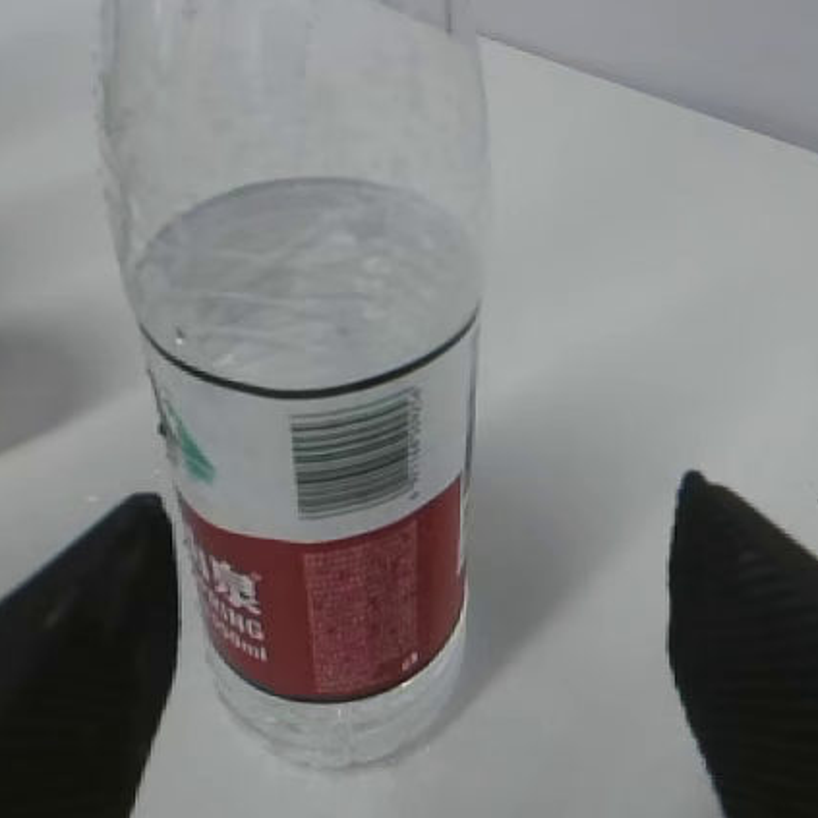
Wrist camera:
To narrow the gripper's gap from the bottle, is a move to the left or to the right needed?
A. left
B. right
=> A. left
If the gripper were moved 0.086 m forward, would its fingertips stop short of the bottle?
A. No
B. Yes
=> A. No
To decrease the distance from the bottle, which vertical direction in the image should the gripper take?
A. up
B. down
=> B. down
